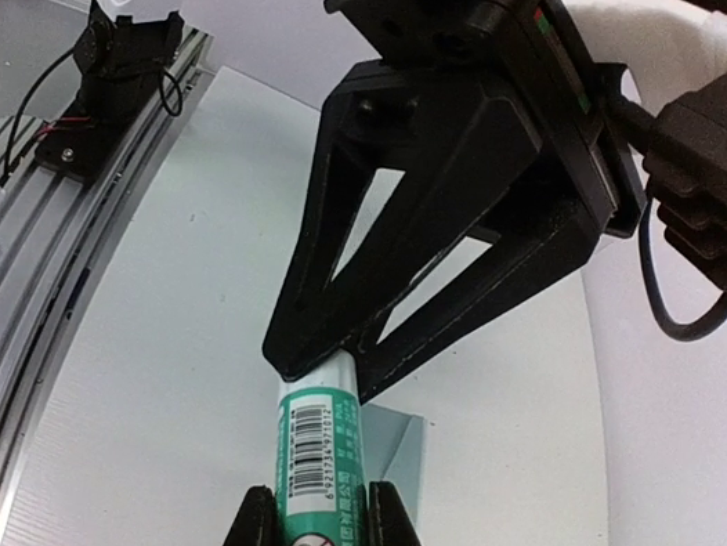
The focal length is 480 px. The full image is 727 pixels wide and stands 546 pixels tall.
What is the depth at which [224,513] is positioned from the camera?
335 mm

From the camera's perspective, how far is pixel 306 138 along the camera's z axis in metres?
0.60

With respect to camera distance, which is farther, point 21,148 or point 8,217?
point 21,148

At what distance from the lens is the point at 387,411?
0.47 meters

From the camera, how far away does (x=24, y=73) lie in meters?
0.40

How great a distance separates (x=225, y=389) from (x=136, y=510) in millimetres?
131

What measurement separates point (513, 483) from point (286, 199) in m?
0.42

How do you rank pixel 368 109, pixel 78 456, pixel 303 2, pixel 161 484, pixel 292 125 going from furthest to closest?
pixel 292 125 → pixel 303 2 → pixel 161 484 → pixel 78 456 → pixel 368 109

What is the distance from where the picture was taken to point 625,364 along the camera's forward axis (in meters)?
0.69

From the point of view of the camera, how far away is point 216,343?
0.40 m

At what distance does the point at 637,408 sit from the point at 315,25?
2.336ft

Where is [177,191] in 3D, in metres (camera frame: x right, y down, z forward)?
(-0.191, -0.084, 0.458)

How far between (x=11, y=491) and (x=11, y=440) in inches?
1.55

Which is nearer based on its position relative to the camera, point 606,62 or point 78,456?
point 606,62

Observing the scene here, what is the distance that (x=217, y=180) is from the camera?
49.2 centimetres

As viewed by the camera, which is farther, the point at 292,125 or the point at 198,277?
the point at 292,125

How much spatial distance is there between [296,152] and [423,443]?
0.38 metres

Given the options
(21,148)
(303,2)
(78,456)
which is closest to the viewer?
(78,456)

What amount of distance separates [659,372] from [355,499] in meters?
0.71

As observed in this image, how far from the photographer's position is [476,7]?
0.08 m

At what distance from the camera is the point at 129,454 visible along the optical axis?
31.8 centimetres

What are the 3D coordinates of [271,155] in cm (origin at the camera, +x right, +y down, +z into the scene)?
(-11.0, -14.2, 55.6)

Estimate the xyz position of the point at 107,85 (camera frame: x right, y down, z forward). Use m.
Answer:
(-0.239, -0.178, 0.378)
